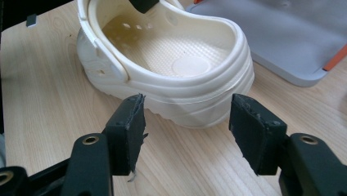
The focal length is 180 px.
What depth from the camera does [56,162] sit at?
0.203 m

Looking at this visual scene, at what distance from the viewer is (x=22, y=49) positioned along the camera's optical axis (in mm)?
345

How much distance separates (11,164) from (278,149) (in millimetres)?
278

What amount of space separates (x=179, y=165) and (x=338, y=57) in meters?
0.213

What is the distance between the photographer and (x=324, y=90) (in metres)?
0.208

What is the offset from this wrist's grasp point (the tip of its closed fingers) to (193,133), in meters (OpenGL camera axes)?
(0.014, -0.034, -0.088)

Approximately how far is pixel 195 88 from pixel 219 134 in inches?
3.11

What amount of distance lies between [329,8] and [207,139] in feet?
0.938

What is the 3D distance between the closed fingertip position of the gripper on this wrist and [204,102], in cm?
4.1

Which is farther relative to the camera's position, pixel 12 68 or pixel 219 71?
pixel 12 68

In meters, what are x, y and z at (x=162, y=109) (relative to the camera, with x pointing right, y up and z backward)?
(-0.010, -0.010, -0.163)

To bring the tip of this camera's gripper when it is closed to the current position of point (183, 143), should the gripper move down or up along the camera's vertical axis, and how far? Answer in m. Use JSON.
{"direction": "down", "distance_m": 0.044}

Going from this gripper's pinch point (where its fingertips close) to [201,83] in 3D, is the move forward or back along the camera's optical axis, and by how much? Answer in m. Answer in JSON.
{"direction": "forward", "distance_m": 0.028}

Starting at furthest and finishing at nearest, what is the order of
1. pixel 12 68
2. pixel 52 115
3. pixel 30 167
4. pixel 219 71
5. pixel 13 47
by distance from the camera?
pixel 13 47 → pixel 12 68 → pixel 52 115 → pixel 30 167 → pixel 219 71

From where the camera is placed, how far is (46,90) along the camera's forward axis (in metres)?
0.272

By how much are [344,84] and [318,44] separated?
0.062 metres

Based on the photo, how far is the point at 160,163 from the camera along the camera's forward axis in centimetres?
18.6

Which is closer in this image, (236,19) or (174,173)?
(174,173)

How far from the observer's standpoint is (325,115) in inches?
7.52

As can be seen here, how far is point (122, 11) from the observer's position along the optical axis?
19.7 centimetres

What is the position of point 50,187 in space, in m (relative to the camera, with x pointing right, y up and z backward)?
(-0.043, -0.031, -0.062)

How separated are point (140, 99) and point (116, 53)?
0.070 meters

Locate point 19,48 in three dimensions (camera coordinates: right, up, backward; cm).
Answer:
(-30.1, 9.7, -34.8)

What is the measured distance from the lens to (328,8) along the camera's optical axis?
0.900 ft

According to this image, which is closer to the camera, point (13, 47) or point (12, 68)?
point (12, 68)

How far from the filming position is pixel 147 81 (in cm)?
14.8

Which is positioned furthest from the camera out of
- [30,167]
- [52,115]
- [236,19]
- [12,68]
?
[12,68]
